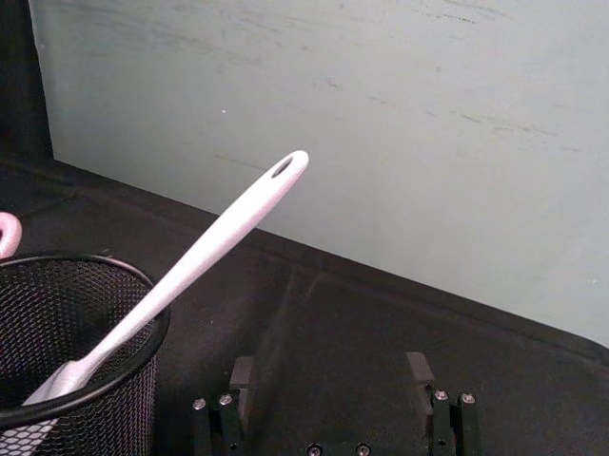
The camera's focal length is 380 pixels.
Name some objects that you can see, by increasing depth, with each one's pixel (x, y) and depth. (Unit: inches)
1. white spatula: [260, 199]; 5.5 in
2. black mesh basket: [54, 309]; 7.2 in

